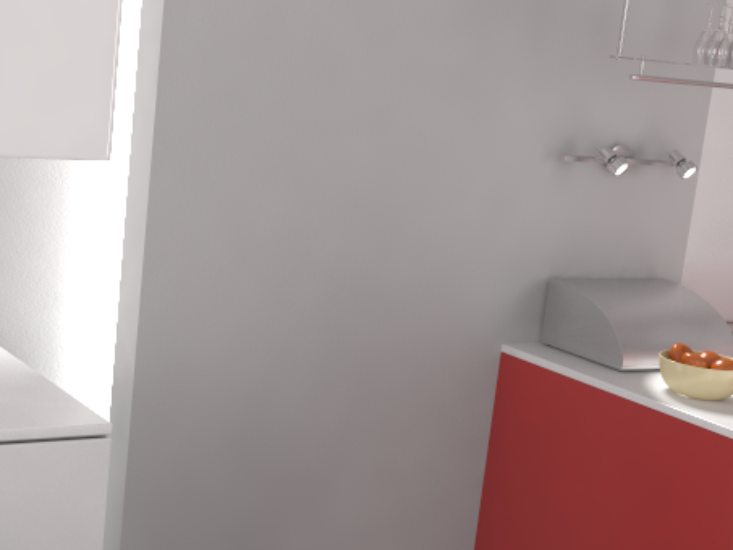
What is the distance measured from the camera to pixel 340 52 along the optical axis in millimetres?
3275

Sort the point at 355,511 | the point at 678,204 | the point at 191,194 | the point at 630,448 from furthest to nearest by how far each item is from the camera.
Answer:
the point at 678,204 → the point at 355,511 → the point at 630,448 → the point at 191,194

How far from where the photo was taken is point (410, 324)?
3543 millimetres

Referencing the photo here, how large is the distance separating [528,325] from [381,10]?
0.94 metres

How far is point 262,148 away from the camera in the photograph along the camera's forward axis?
3.21 meters

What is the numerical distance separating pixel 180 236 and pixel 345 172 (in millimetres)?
442

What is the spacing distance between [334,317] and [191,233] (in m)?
0.45

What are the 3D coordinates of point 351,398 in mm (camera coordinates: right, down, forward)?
(-36, 302, 3489)

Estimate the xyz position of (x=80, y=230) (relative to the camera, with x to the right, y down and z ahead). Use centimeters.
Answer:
(-65, -10, 323)

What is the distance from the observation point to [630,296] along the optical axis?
3721 mm

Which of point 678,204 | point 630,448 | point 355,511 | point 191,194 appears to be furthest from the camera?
point 678,204

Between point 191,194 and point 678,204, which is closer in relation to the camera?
point 191,194

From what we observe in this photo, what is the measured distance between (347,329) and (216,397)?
1.23 ft

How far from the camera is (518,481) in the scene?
367 cm

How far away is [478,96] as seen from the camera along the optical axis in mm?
3521

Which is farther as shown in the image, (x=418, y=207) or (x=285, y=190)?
(x=418, y=207)

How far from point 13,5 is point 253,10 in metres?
2.78

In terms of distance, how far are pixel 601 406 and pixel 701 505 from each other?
36cm

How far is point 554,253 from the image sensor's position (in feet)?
12.3

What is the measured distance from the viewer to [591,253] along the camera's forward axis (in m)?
3.83

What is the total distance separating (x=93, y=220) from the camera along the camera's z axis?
10.6ft

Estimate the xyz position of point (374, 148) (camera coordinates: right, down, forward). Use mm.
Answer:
(17, -296, 3380)
